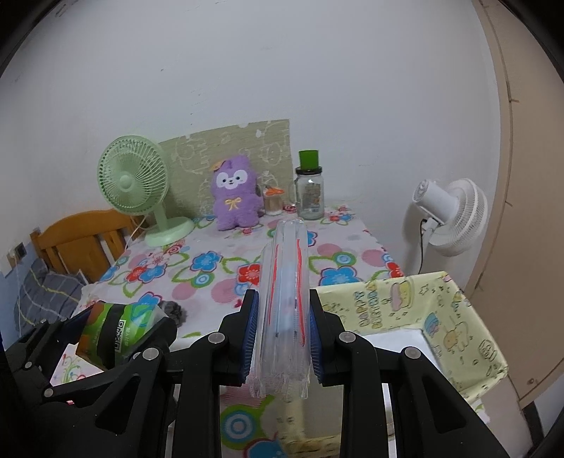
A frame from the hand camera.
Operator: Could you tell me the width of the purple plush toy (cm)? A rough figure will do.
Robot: 12cm.
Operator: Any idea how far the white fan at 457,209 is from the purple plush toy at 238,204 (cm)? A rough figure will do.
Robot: 69cm.
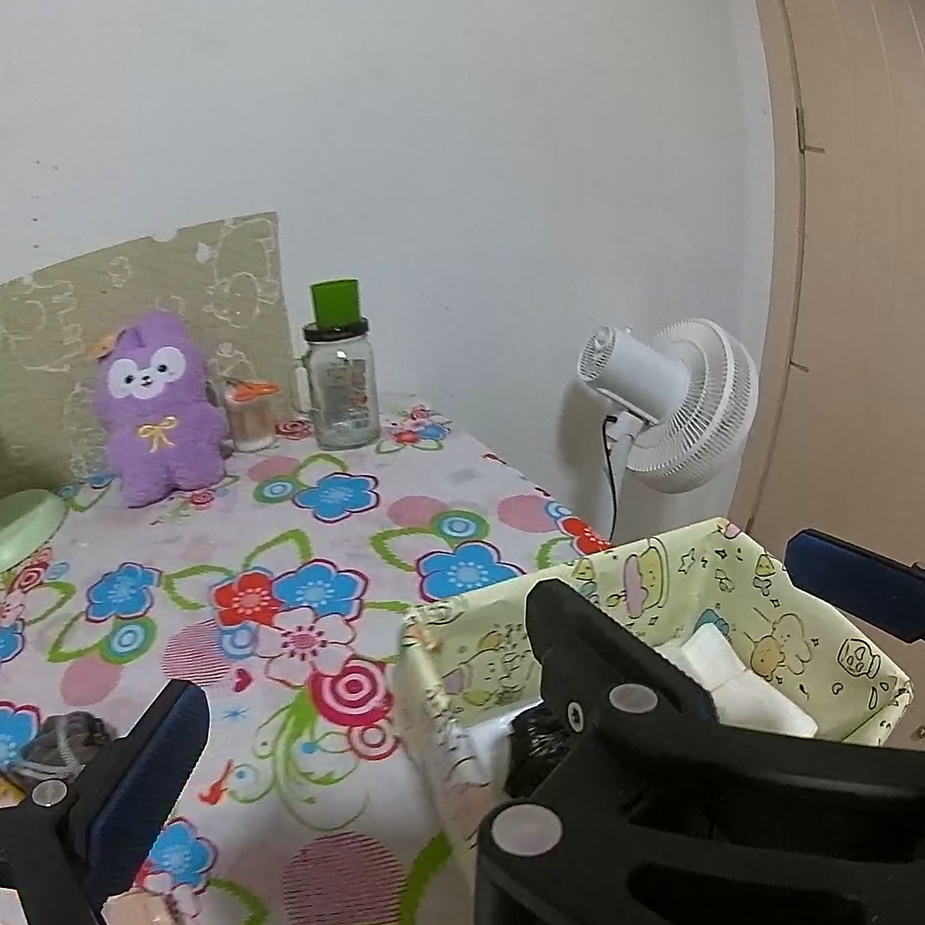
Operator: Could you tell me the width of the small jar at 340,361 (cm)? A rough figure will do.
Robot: 7cm.
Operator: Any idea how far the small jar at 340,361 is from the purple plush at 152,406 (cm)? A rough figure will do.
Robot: 21cm.
